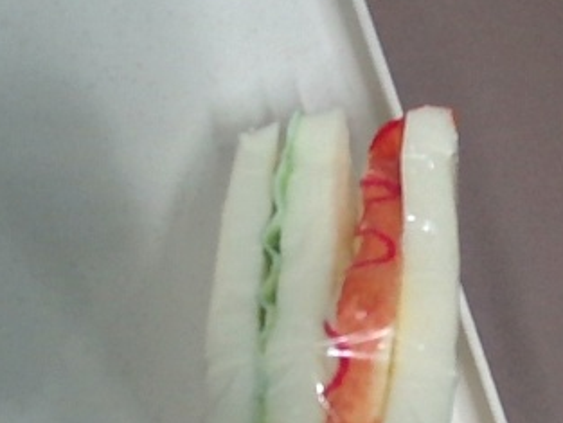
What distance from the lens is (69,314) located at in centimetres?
18.9

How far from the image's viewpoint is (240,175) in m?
0.15

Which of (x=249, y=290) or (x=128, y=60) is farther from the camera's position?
(x=128, y=60)

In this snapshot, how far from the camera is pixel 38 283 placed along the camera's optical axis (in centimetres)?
18.8

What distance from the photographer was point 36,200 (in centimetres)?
18.8

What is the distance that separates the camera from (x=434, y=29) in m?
0.20

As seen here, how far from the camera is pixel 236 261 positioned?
13.5 centimetres

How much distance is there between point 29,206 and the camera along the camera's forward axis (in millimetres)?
188

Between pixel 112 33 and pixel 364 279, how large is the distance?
105 mm

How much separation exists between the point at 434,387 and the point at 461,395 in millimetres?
90

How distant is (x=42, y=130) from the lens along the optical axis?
0.616 feet

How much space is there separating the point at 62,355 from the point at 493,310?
12.3 cm

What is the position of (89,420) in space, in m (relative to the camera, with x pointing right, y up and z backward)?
(-0.050, -0.055, -0.190)

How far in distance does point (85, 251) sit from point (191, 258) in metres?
0.03

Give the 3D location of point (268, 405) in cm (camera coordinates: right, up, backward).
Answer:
(-0.2, -3.3, -11.9)

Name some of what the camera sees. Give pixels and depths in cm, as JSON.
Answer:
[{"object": "sandwich", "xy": [330, 324], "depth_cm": 12.3}, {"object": "tray", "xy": [6, 144], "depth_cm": 18.7}]

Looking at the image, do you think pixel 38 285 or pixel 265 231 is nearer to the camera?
pixel 265 231
